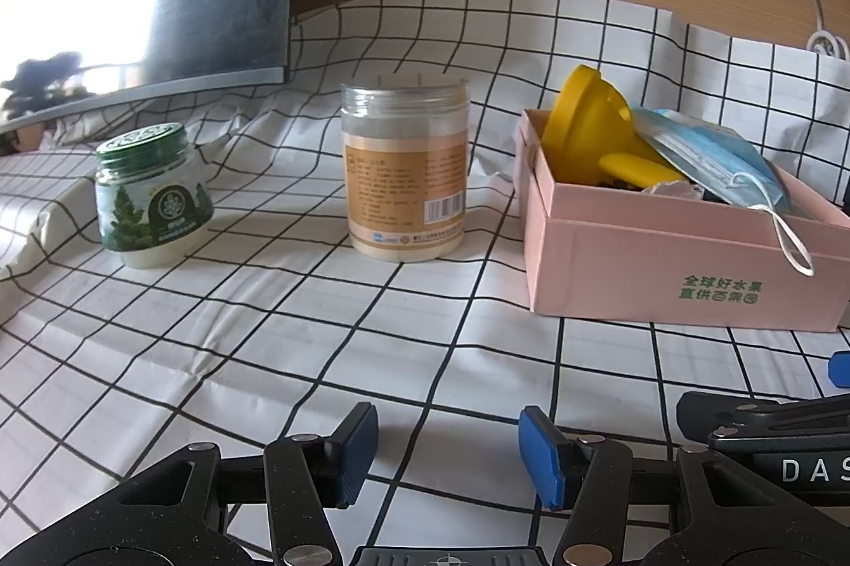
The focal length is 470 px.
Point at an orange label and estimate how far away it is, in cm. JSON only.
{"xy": [408, 173], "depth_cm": 24.9}
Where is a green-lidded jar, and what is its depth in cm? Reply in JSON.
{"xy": [151, 196], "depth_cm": 26.4}
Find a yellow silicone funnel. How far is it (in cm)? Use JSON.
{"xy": [583, 115], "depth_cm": 26.6}
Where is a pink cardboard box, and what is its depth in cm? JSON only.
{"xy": [687, 274], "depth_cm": 21.1}
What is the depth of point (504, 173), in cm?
41.5
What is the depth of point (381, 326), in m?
0.239
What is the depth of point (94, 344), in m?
0.224
